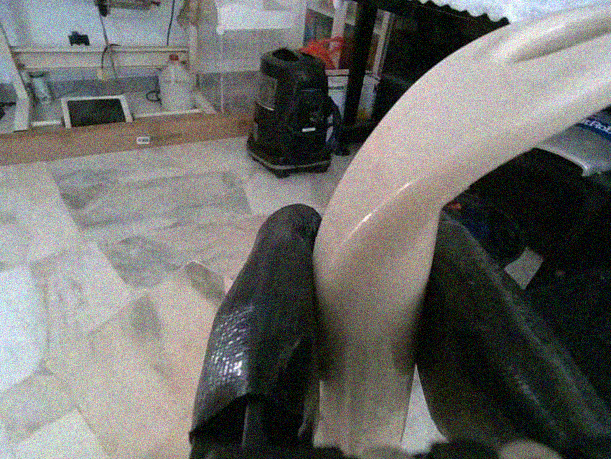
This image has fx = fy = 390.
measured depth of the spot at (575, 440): 9.8cm
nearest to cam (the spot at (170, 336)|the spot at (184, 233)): the spot at (170, 336)
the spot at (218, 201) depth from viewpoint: 127.4cm
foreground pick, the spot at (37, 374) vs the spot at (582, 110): the spot at (582, 110)
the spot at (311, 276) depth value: 6.6cm
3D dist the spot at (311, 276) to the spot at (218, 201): 124.5cm
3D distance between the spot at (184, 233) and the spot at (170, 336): 35.7cm
